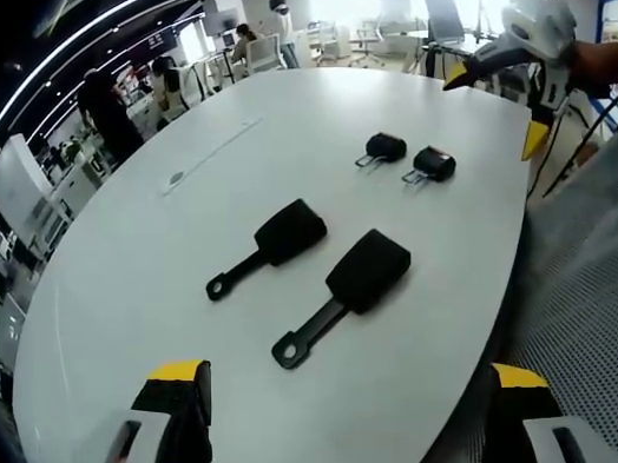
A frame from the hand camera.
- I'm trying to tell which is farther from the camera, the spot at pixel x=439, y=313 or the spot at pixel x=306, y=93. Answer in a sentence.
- Checking the spot at pixel x=439, y=313 against the spot at pixel x=306, y=93, the farther from the camera turns out to be the spot at pixel x=306, y=93.
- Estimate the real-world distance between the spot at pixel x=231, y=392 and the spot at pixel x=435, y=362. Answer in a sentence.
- Taking depth into account, the spot at pixel x=231, y=392 and the spot at pixel x=435, y=362 are 19.5 cm apart.
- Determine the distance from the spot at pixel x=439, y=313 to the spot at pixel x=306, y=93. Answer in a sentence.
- The estimated distance from the spot at pixel x=306, y=93 to the spot at pixel x=439, y=313 is 61.0 cm.
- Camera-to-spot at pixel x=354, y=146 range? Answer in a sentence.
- The distance between the lens and the spot at pixel x=354, y=146 is 38.8 cm.
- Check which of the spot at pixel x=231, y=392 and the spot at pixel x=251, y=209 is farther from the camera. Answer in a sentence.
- Of the spot at pixel x=231, y=392 and the spot at pixel x=251, y=209, the more remote from the camera is the spot at pixel x=251, y=209.
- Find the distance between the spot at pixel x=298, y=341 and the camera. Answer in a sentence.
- Relative to the camera, the spot at pixel x=298, y=341 sits at a depth of 21.4 cm.
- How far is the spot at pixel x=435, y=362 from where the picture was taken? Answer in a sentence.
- In this image, the depth of the spot at pixel x=435, y=362 is roughly 17.6 cm.
